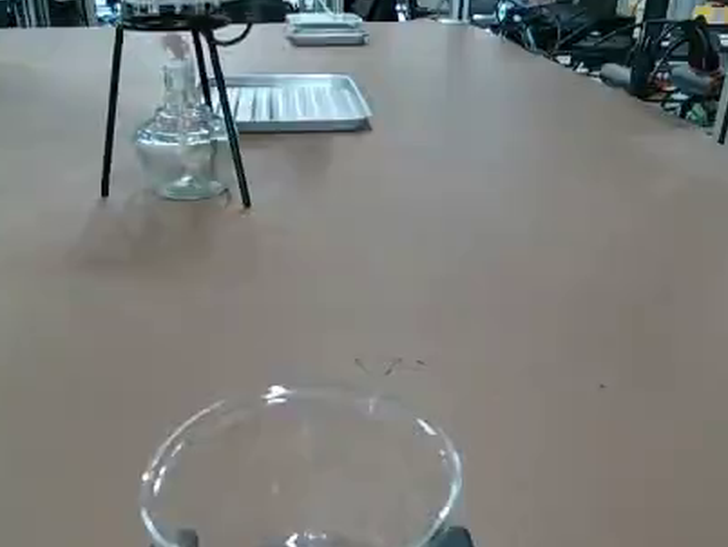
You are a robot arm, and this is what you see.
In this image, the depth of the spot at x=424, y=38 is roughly 1.423 meters.
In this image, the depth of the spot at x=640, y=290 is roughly 0.400 meters.
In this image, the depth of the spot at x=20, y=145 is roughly 0.667 meters.
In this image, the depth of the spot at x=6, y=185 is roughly 0.558 meters.
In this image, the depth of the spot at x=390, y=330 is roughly 0.353 meters.
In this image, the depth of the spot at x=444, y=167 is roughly 0.612 meters.
